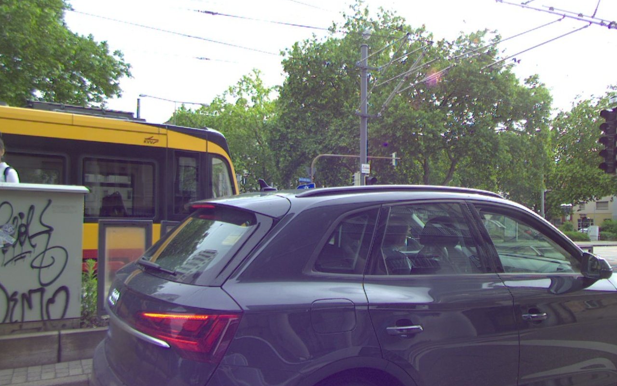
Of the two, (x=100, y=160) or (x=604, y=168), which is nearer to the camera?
(x=604, y=168)

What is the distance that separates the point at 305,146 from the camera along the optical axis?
44.4m

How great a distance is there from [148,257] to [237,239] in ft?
1.84

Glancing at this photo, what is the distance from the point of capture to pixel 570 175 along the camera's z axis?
73350mm

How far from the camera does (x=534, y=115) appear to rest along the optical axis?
42.3 metres

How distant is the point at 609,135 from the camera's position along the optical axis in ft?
32.6

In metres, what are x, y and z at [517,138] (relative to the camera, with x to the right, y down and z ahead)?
(17.48, -4.37, 39.61)

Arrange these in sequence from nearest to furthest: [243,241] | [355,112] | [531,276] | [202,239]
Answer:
1. [243,241]
2. [531,276]
3. [202,239]
4. [355,112]

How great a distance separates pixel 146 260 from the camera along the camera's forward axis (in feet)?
7.85

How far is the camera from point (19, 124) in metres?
9.20

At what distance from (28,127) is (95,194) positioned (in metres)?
1.69

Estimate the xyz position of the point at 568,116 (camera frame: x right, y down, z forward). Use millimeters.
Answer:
(41415, -11674, 75379)

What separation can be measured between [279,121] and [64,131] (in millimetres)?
36072

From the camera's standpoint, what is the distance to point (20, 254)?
4.08 metres

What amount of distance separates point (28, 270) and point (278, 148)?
41.3 metres

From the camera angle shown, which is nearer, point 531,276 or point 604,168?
point 531,276

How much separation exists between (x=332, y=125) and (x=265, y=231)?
42.7 metres

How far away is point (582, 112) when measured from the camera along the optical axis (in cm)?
6995

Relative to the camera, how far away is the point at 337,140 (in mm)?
42531

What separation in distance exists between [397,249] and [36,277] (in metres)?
3.07

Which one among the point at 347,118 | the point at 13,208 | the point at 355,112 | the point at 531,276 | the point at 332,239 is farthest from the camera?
the point at 347,118

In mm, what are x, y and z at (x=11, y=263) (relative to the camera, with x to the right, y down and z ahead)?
(-2516, 579, 4083)

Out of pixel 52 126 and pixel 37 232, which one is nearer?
pixel 37 232
